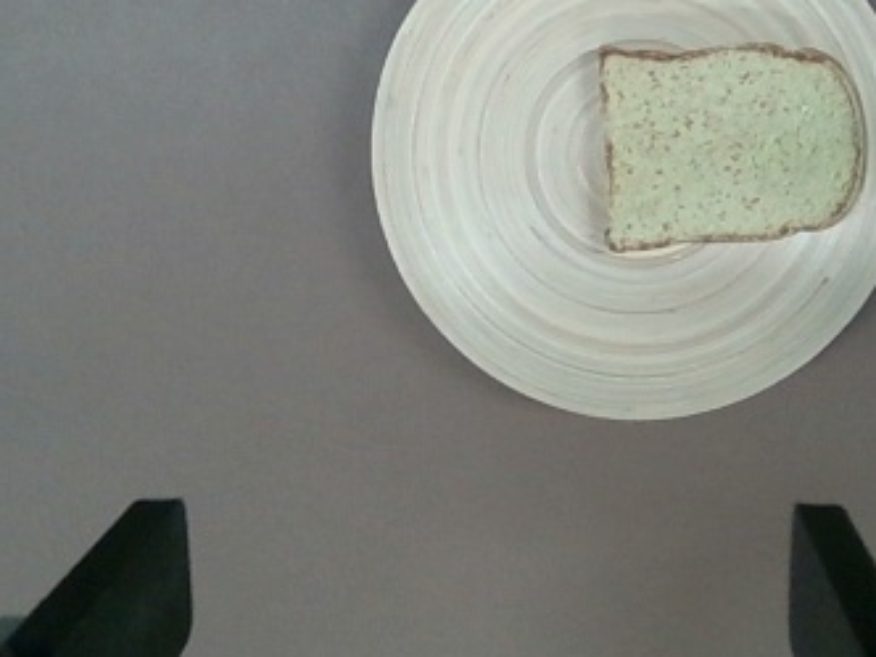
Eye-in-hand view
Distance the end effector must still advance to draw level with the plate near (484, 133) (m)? 0.441 m
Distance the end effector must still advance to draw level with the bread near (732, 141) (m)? 0.419 m
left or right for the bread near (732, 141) Right
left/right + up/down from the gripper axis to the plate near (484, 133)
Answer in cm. Left: 3.2 cm, up: 5.0 cm
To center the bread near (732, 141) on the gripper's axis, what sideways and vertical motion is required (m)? Right: 0.110 m, up: 0.046 m
